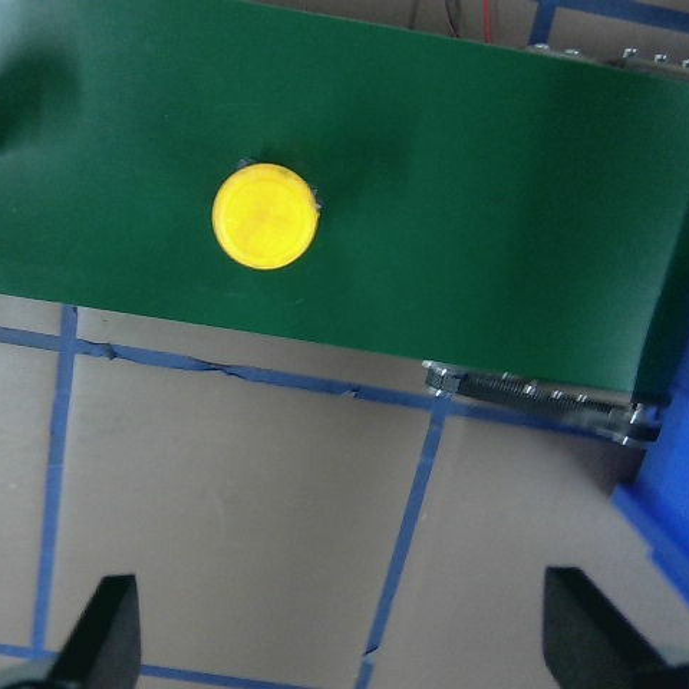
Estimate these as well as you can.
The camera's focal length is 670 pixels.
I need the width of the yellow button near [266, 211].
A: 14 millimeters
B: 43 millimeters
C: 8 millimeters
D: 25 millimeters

B

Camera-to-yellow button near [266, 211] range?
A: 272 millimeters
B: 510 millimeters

A

